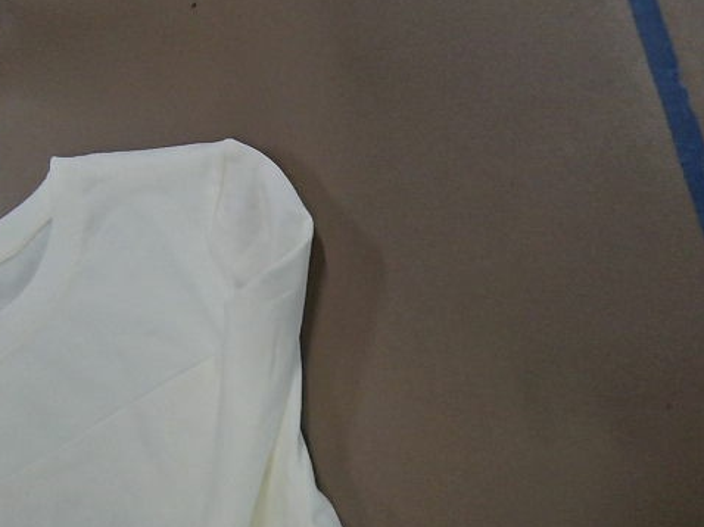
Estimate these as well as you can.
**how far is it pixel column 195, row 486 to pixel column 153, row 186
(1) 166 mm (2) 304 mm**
(1)

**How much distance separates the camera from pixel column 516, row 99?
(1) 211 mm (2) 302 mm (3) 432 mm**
(2)

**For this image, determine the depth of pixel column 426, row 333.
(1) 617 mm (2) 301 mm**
(2)

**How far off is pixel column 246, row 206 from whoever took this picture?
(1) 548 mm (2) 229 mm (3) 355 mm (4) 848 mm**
(3)

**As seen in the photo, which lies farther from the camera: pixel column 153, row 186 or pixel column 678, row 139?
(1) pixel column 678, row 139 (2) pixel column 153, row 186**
(2)

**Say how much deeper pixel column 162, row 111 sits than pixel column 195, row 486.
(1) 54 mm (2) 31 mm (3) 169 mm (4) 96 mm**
(1)

